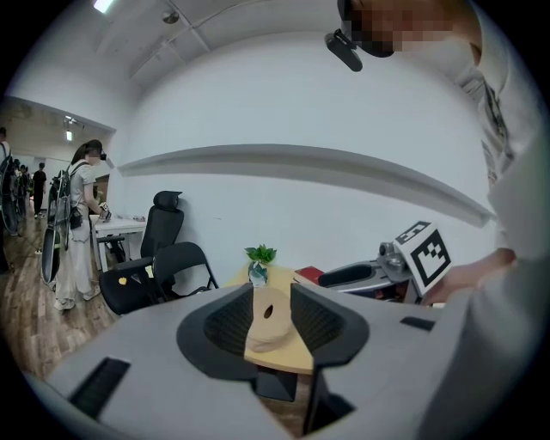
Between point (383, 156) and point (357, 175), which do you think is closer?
point (383, 156)

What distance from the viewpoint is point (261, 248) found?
859mm

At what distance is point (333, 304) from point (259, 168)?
917 mm

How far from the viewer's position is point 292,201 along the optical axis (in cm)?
83.4

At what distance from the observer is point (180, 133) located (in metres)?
0.849

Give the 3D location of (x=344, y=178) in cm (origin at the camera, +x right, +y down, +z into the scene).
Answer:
(44.8, -26.8, 76.1)

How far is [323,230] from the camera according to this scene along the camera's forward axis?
31.46 inches

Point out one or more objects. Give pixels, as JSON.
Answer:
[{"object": "box", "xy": [268, 325]}]

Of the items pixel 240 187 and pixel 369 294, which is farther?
pixel 240 187

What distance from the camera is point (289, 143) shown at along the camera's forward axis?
0.662 m

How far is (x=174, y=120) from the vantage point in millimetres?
880

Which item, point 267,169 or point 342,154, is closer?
point 342,154

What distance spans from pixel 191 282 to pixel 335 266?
1.274 m

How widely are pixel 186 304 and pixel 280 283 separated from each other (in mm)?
673

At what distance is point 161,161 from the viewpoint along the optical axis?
1.074 m

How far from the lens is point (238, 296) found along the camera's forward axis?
8.8cm

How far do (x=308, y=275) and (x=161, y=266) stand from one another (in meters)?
0.857

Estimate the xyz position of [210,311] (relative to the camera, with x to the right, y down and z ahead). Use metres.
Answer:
(-0.038, 0.053, 0.061)
